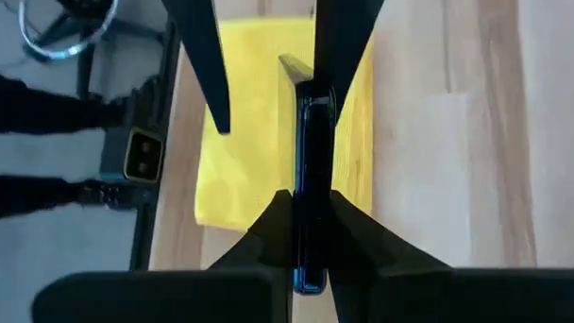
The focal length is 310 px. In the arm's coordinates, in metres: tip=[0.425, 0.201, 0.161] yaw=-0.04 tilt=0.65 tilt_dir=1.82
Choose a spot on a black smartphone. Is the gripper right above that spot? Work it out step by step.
Black smartphone: pixel (313, 144)
Where the gripper would land: (333, 224)
Gap right in the image ≈ 0.004 m
Gap up in the image ≈ 0.014 m
Image right, in the arm's axes = (cos(yaw), sin(yaw)) = (cos(-0.04), sin(-0.04)) = (0.999, -0.040)
Image up, in the arm's axes = (-sin(yaw), cos(yaw)) = (0.040, 0.999)
Move = gap right * image right + gap up * image up = 0.004 * (0.999, -0.040) + 0.014 * (0.040, 0.999) = (0.005, 0.014) m
Target = tip + move = (0.425, 0.201) + (0.005, 0.014) = (0.430, 0.215) m
Distance to move = sqrt(0.005^2 + 0.014^2) = 0.015 m
Lined up (within 0.02 m)? 0.015 < 0.02, so yes
